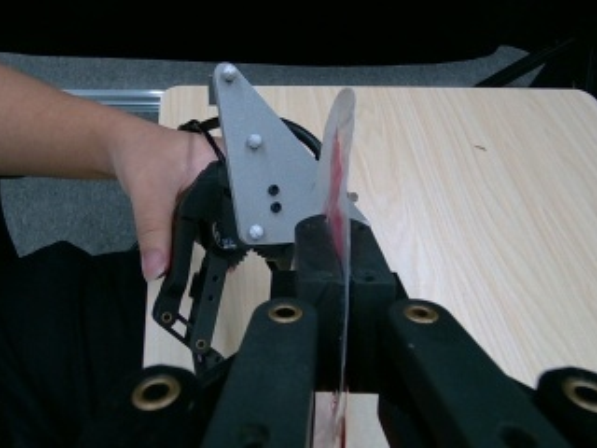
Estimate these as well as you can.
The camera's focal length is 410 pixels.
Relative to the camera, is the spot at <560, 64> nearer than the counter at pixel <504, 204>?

No

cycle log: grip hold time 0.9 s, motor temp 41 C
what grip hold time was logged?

The logged grip hold time is 0.9 s.

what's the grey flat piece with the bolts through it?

A metal bracket plate

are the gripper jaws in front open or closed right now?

They're closed on a thin item.

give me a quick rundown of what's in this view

Black gripper jaws in the foreground are holding a thin, translucent item with some red on it, seen edge-on. Behind them, a person's hand is on another black mechanism with a grey metal plate, over a light wood-grain table. The floor beyond looks grey and carpeted.

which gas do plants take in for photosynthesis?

Carbon dioxide

